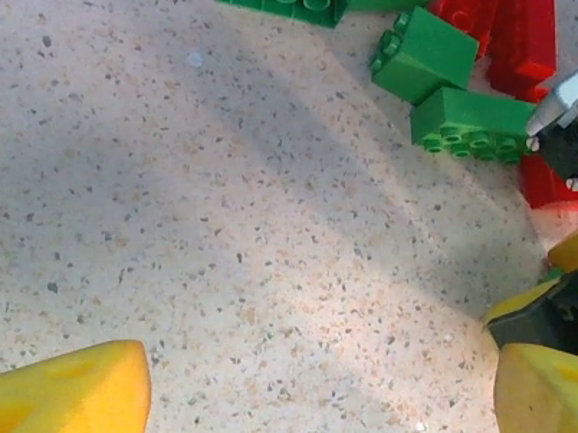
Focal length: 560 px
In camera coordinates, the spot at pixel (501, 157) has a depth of 11 inches.
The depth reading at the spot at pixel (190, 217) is 9 inches.
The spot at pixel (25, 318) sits 8 inches from the camera.
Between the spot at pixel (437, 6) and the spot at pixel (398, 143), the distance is 3 inches.
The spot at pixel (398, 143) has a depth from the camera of 11 inches.
